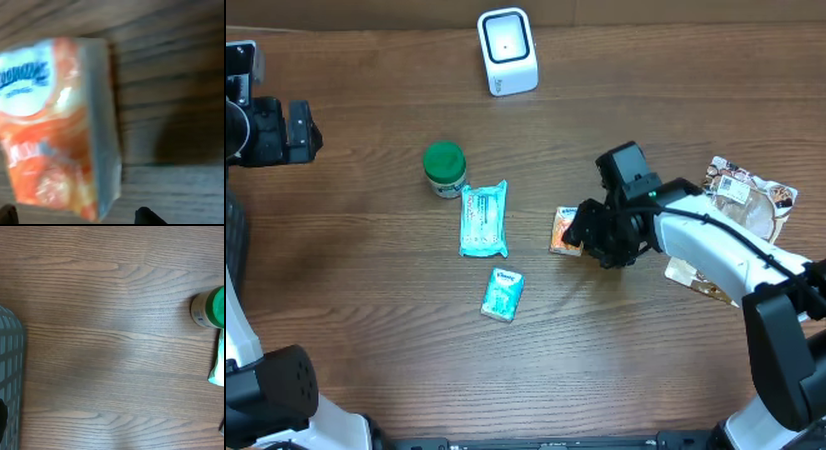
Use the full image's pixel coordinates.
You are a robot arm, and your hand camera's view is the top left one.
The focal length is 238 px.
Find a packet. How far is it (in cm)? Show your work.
Pixel: (48, 128)
Opposite edges: (39, 41), (60, 209)
Apparent size = √((60 − 39)² + (209 − 41)²) = 169 px
Real size ≈ 6.9 cm
Distance from the camera = focal length × real size ÷ apparent size = 238 × 6.9 ÷ 169 = 9.7 cm
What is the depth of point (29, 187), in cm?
10.7
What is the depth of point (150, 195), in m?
0.116
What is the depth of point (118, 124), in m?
0.108
